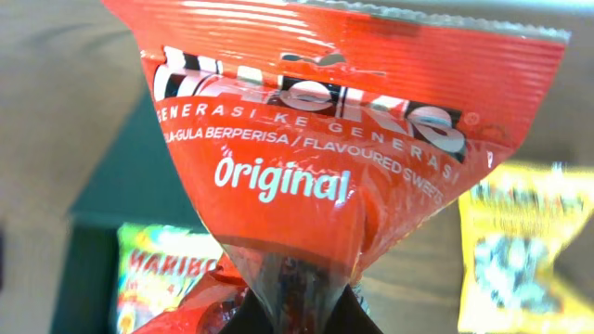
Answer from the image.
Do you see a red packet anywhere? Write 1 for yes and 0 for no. 1
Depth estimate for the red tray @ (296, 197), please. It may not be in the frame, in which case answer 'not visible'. not visible
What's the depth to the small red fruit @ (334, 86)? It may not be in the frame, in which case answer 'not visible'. not visible
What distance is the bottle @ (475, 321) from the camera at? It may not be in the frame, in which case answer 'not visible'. not visible
